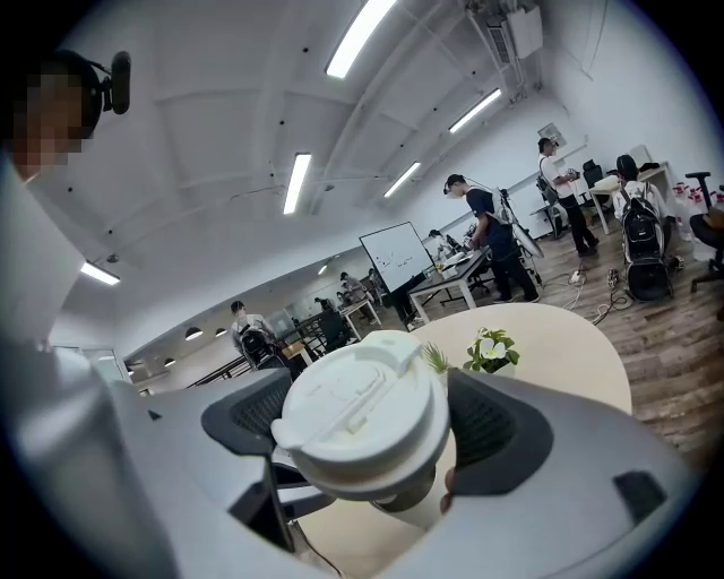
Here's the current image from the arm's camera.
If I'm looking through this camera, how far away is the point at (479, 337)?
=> 1 ft
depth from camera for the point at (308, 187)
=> 10 ft
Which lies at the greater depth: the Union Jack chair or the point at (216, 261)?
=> can't see any Union Jack chair
